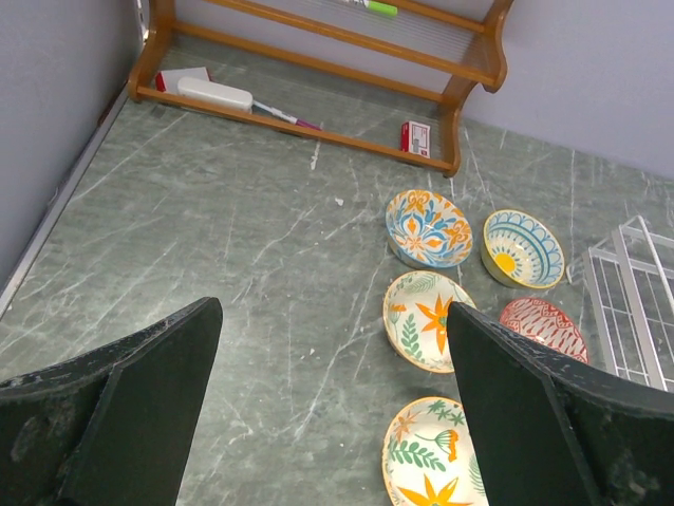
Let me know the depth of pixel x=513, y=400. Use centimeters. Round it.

I'd estimate 9 cm.

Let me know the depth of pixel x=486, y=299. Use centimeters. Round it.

I'd estimate 56 cm.

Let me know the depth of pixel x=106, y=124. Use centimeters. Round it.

I'd estimate 56 cm.

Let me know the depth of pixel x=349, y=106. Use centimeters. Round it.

I'd estimate 69 cm.

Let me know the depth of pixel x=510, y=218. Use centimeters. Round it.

I'd estimate 59 cm.

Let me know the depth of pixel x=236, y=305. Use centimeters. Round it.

I'd estimate 47 cm.

